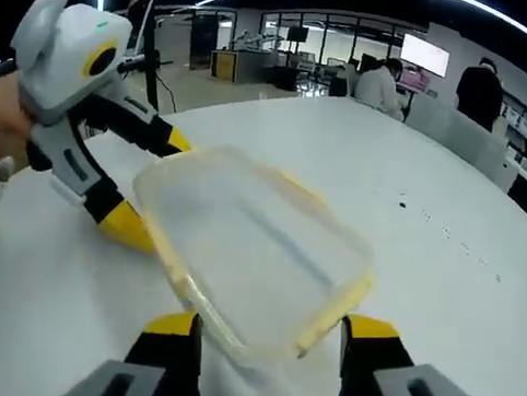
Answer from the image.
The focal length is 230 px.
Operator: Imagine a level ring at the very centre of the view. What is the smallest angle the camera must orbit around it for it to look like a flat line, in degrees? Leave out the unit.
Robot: 37
